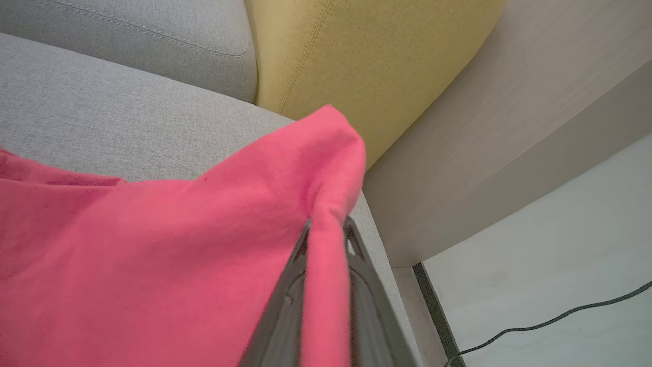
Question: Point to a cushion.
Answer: (101, 112)

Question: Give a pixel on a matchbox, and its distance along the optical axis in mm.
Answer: I can't see the matchbox here.

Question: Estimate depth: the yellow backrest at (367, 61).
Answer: 392 mm or so.

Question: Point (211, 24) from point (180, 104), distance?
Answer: ~287 mm

